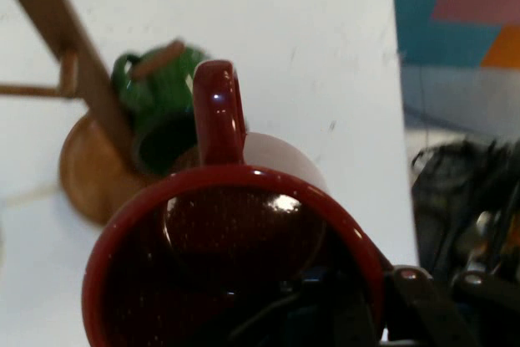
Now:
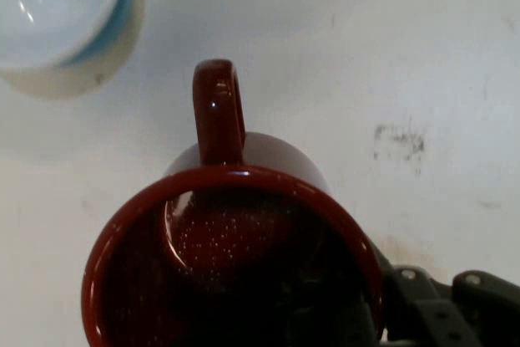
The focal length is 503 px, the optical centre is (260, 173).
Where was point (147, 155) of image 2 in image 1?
out of view
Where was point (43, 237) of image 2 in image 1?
out of view
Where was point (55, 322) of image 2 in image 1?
out of view
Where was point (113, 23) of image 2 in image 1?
out of view
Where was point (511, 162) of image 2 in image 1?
out of view
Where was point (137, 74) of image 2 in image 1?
out of view
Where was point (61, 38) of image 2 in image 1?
out of view
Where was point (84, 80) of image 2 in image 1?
out of view
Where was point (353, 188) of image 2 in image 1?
out of view
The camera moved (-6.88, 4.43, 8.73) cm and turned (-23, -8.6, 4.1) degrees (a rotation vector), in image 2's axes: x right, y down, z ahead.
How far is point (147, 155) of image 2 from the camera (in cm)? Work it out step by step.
Match in image 1: out of view, so can't triangulate
Depth ≈ 38.4 cm
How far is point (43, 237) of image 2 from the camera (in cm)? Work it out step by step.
Match in image 1: out of view, so can't triangulate
Depth ≈ 40.0 cm
